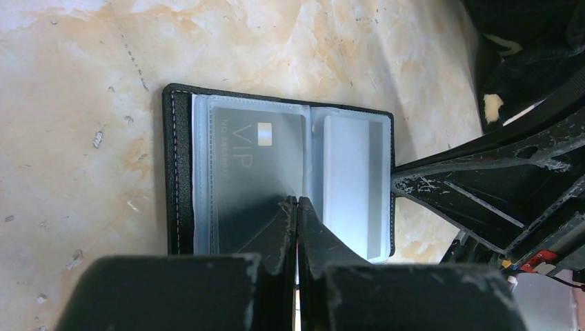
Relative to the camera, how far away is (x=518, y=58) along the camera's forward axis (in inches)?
10.57

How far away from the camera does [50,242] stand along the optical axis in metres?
0.099

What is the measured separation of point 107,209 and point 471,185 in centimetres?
18.8

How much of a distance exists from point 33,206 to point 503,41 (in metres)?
0.393

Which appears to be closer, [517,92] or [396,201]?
[396,201]

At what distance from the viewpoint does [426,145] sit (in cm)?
25.4

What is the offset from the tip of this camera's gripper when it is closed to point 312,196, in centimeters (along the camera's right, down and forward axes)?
(0.9, -0.2, 1.8)

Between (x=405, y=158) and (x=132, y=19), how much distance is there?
0.197m

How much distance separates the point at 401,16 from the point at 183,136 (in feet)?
0.633

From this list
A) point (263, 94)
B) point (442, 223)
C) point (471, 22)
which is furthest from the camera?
point (471, 22)

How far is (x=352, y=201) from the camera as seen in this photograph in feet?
0.586

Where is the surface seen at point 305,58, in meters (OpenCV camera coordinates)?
(0.005, -0.060, 0.167)

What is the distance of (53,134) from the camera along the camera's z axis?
0.099 m

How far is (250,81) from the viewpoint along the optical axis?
14.6 cm

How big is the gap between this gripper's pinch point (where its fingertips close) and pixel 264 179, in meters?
0.021

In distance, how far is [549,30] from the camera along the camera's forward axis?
0.256m

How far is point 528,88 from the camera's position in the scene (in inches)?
11.20

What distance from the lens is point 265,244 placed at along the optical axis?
0.087 meters

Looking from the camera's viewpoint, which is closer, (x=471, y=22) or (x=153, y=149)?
(x=153, y=149)

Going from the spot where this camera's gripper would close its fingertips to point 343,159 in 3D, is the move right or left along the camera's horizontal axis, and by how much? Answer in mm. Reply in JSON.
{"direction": "right", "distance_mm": 27}

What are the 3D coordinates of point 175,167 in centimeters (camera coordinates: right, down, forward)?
(-5.0, 0.1, 12.1)

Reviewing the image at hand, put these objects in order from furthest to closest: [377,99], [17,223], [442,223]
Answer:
[442,223], [377,99], [17,223]

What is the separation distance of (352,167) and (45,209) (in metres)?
0.142

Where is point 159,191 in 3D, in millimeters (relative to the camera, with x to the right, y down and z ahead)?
(-56, 10, 120)

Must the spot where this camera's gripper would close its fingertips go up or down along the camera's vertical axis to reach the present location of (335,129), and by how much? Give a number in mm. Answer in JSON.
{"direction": "up", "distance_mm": 40}

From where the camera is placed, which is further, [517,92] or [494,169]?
[517,92]

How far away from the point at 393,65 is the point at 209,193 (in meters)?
0.167
